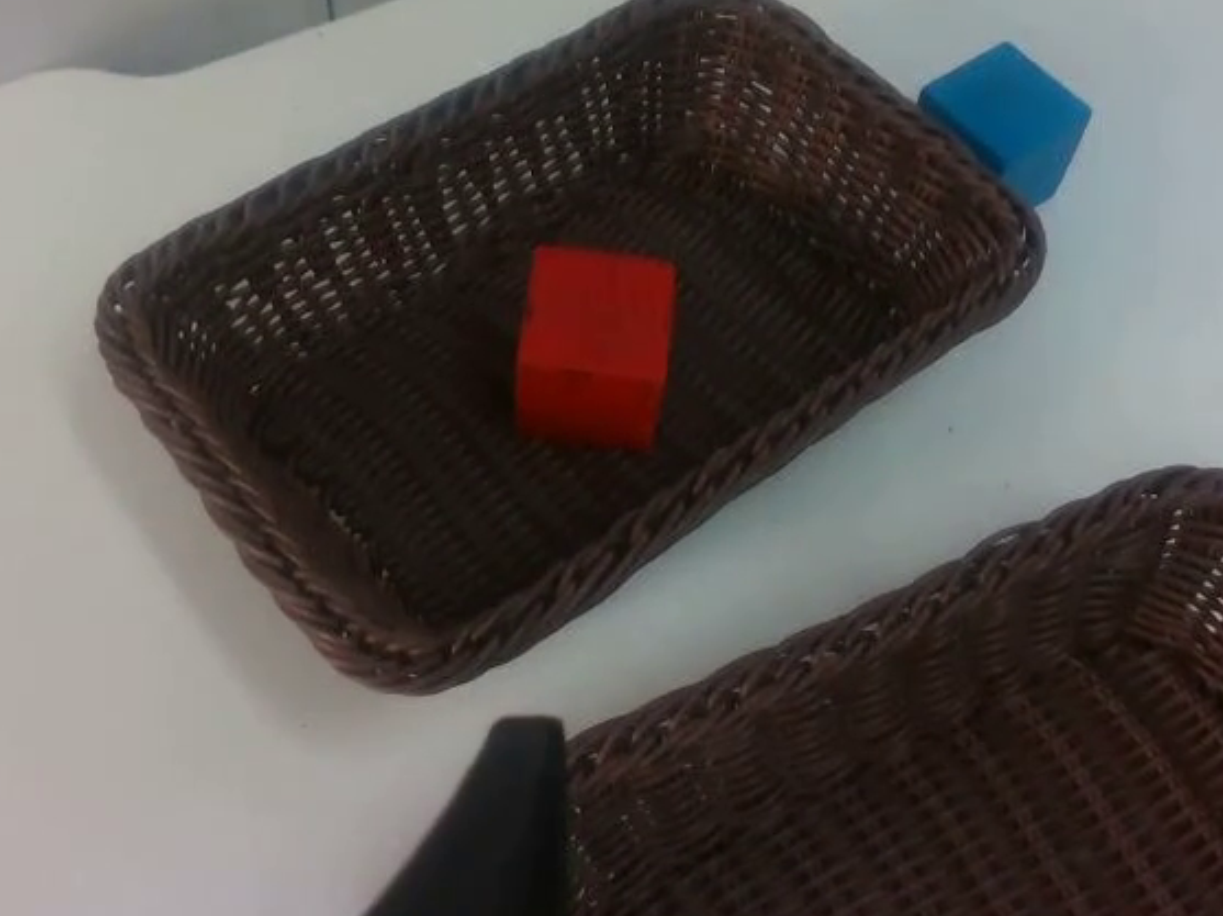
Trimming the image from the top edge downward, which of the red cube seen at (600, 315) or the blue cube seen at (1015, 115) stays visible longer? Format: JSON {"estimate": "the red cube"}
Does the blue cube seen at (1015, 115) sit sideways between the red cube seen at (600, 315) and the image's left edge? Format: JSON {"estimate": "no"}
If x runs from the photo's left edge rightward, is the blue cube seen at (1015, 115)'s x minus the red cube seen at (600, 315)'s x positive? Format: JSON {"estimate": "yes"}
